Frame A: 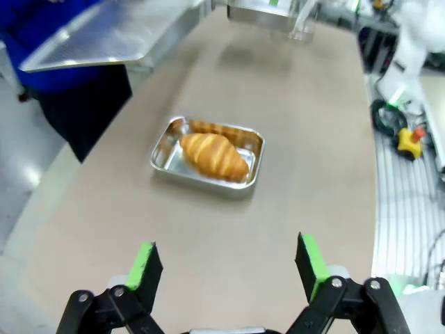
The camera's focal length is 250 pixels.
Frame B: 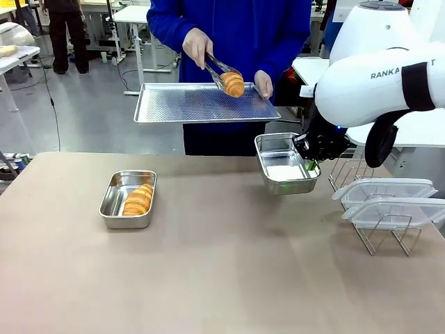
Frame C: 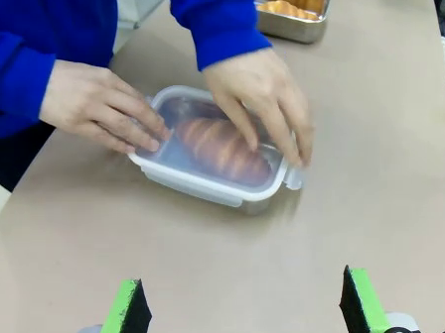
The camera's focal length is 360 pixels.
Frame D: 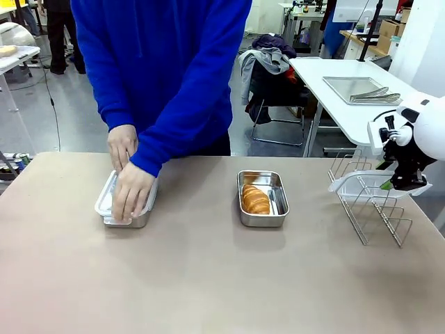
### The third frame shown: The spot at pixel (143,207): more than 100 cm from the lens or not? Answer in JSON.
{"estimate": false}

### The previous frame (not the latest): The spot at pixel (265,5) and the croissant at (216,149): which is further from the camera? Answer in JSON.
{"estimate": "spot at pixel (265,5)"}

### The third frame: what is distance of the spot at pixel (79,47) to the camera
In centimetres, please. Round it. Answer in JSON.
{"estimate_cm": 53}

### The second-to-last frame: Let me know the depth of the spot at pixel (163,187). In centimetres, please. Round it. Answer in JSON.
{"estimate_cm": 46}

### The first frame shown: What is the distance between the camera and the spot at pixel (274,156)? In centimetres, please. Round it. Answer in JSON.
{"estimate_cm": 49}

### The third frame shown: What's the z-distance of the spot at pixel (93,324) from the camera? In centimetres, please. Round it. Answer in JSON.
{"estimate_cm": 36}

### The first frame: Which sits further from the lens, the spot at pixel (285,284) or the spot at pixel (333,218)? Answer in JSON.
{"estimate": "spot at pixel (333,218)"}

